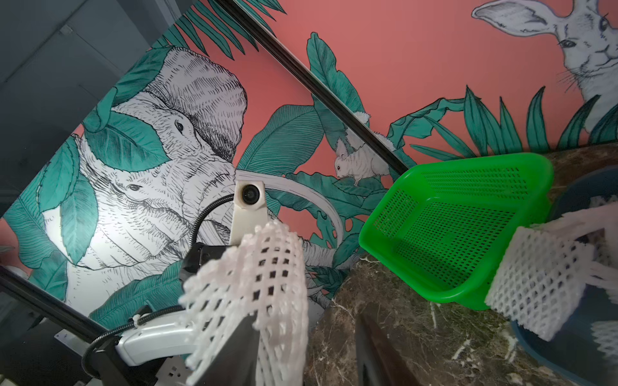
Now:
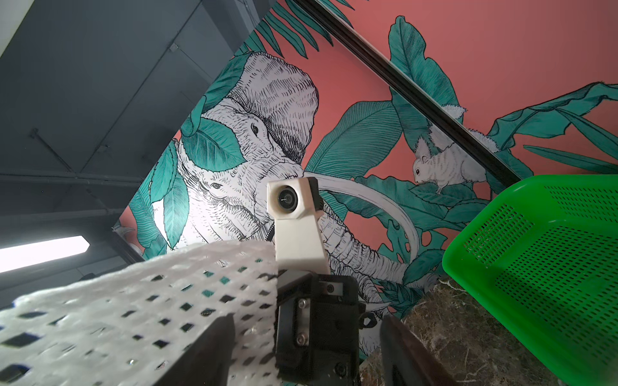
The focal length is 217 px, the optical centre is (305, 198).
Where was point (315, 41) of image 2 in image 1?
[240, 44]
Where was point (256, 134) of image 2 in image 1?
[181, 131]
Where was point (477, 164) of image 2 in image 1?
[382, 160]
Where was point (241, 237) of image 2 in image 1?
[168, 242]
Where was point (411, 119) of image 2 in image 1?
[331, 123]
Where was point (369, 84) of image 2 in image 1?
[293, 89]
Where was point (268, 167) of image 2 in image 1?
[197, 165]
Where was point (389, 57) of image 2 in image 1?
[309, 67]
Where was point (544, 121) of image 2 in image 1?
[419, 125]
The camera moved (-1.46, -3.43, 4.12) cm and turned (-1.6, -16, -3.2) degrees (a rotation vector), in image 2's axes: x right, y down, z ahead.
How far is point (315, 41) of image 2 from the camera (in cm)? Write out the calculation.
In image 1: (240, 44)
Lens distortion: small, but non-square pixels can throw off triangulation
Depth ≈ 68.2 cm
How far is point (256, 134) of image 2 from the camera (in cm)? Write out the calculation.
In image 1: (181, 131)
Lens distortion: small
Corrected for the turn = (181, 131) rotated by (1.6, 16, 3.2) degrees = (255, 127)
Shift in y = 127 - 134 = -7 px, too small to triangulate
Depth ≈ 70.5 cm
